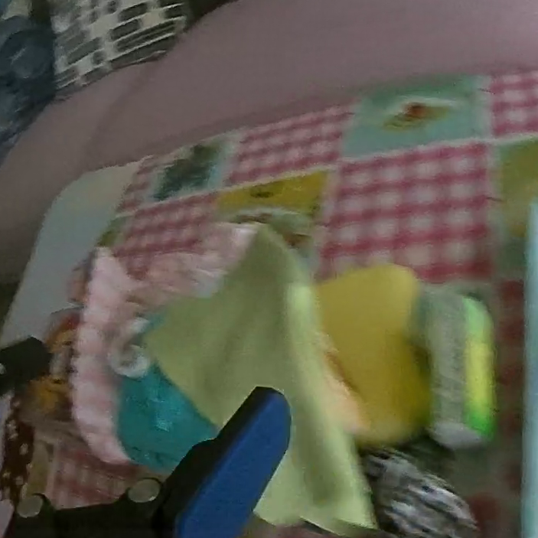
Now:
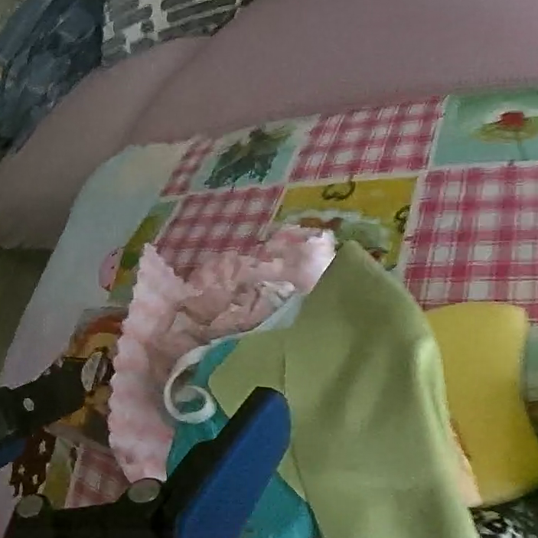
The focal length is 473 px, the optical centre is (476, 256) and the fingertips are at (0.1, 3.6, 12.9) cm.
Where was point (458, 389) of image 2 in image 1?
[352, 343]
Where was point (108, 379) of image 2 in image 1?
[72, 365]
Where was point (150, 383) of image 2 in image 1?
[107, 364]
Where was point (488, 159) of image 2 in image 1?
[392, 147]
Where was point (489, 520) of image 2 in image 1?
[378, 451]
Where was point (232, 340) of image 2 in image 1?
[164, 312]
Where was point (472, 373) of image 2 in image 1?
[364, 330]
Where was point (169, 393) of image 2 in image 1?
[115, 357]
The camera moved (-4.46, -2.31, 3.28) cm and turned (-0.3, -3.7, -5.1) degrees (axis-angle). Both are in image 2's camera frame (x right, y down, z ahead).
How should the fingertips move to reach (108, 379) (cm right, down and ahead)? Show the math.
Same point in image 1: (72, 365)
Lens distortion: too large to triangulate
Depth ≈ 20.6 cm
Right of the camera ≈ -21.5 cm
Down from the camera ≈ 7.2 cm
Offset = (right, down, depth) - fingertips = (-21.5, 7.2, 20.6) - (0.1, 3.6, 12.9) = (-21.6, 3.6, 7.7) cm
Between the fingers? no
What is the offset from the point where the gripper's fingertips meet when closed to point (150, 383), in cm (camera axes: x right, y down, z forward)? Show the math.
Same point in image 1: (107, 364)
Lens distortion: too large to triangulate
Depth ≈ 20.5 cm
Right of the camera ≈ -17.7 cm
Down from the camera ≈ 6.9 cm
Offset = (right, down, depth) - fingertips = (-17.7, 6.9, 20.5) - (0.1, 3.6, 12.9) = (-17.8, 3.3, 7.6) cm
Between the fingers? no
